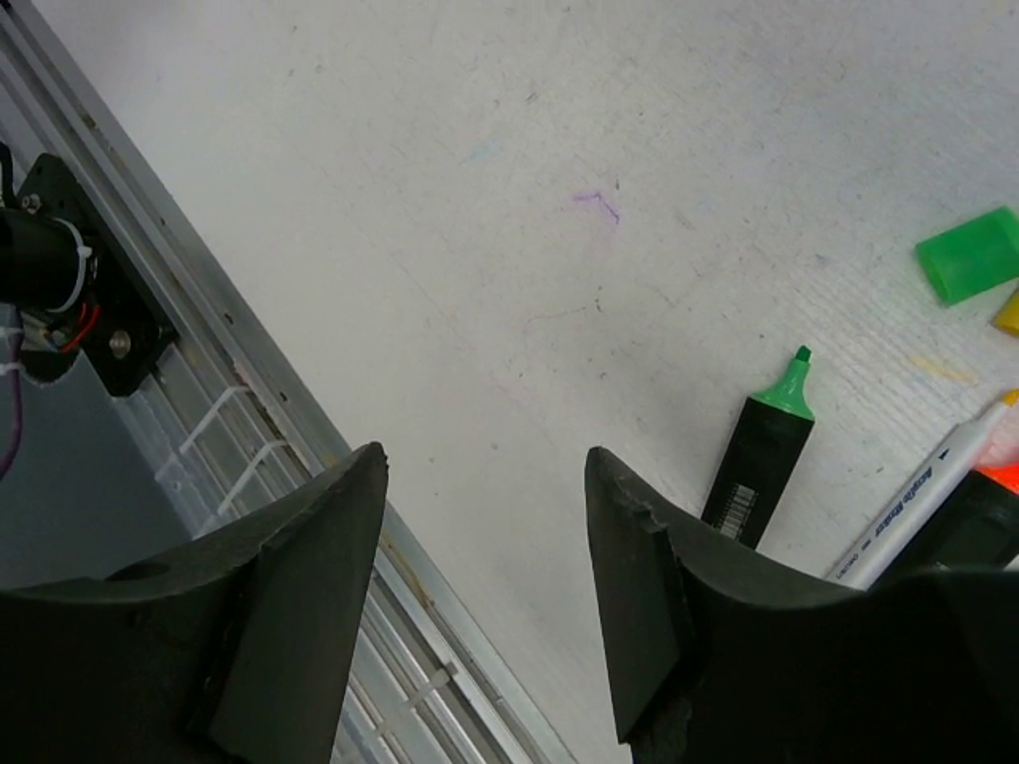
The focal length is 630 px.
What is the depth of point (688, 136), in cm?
28.1
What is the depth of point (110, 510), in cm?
44.1
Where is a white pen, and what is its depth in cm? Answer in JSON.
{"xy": [925, 492], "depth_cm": 23.2}
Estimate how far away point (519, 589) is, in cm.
31.0
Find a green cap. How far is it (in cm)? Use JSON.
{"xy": [972, 258], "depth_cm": 22.7}
